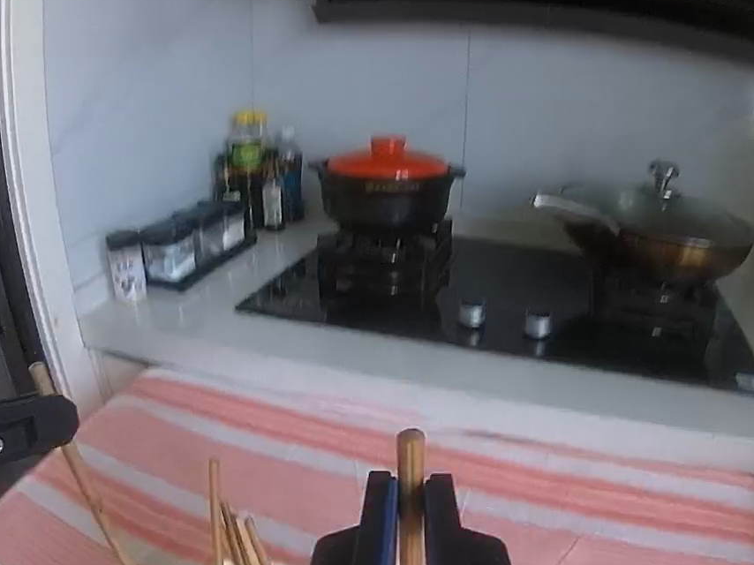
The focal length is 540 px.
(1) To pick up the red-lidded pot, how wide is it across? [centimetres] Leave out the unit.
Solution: 20.2
